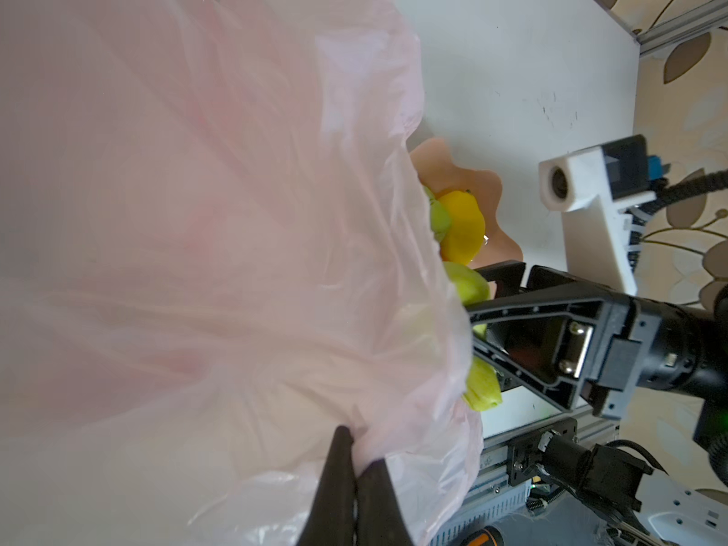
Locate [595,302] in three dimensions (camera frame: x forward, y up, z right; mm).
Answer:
(187, -16, 139)

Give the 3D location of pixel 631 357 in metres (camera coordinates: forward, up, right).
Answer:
(0.188, -0.048, 0.161)

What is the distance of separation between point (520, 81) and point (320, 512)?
57.7 cm

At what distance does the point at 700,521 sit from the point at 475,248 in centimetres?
40.5

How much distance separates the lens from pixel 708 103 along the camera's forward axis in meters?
0.622

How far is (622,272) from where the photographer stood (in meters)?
0.197

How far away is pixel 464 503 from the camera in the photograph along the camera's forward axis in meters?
0.455

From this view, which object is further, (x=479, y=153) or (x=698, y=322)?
(x=479, y=153)

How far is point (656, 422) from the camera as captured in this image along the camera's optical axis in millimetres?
683

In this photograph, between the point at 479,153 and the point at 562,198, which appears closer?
the point at 562,198

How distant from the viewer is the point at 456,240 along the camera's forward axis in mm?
340

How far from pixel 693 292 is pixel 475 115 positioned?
0.602 metres

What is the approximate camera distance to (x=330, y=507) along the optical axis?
0.065m

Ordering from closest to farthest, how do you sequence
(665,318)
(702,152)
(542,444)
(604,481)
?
(665,318) < (604,481) < (542,444) < (702,152)

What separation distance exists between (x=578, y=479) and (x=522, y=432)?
9.1 centimetres

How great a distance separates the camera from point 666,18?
0.634m

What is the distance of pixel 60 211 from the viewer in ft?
0.746

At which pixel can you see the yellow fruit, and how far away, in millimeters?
(459,226), 339 millimeters
